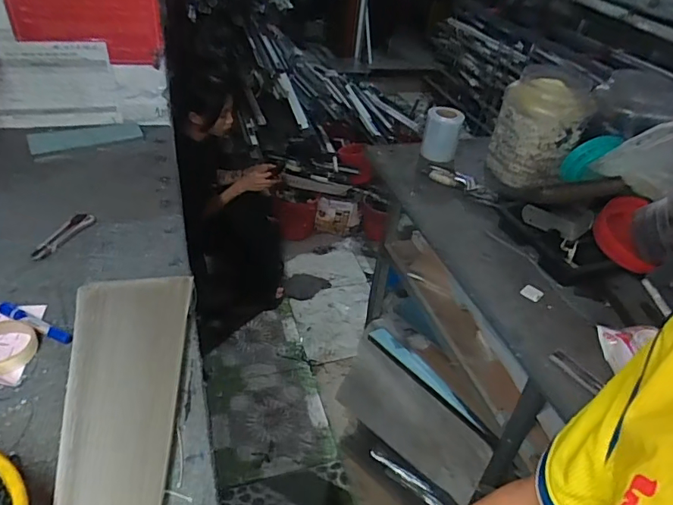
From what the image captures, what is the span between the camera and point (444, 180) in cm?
102.9

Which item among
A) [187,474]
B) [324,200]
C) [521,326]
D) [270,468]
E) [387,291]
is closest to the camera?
[187,474]

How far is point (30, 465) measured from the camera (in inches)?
22.91

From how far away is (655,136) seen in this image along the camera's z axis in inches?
31.02

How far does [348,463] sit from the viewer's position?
156.0cm

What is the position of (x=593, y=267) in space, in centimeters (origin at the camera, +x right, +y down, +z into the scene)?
(42.3, 2.4, 78.4)

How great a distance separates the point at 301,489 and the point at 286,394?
1.194 ft

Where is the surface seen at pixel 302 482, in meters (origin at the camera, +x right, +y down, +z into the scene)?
(-0.112, 0.746, 1.544)

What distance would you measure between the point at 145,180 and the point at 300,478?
106.3cm

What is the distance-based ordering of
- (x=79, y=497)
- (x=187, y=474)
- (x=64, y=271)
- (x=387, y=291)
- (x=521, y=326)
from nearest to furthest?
(x=79, y=497)
(x=187, y=474)
(x=521, y=326)
(x=64, y=271)
(x=387, y=291)

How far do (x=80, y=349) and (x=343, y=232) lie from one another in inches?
75.92

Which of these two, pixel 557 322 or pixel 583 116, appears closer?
pixel 557 322

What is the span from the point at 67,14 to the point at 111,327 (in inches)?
28.27

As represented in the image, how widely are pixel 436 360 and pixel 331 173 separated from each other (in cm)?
143.7

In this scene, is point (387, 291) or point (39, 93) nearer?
point (39, 93)

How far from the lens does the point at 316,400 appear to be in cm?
179.1

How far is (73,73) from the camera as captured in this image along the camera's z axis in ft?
3.62

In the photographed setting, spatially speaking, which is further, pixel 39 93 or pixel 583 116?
pixel 39 93

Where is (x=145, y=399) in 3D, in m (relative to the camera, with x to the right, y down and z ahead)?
(-0.268, 0.206, 0.669)

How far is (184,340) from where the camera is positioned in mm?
759

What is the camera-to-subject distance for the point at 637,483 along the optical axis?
0.820 feet

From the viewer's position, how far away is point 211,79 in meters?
1.46

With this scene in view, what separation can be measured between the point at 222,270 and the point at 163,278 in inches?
50.33
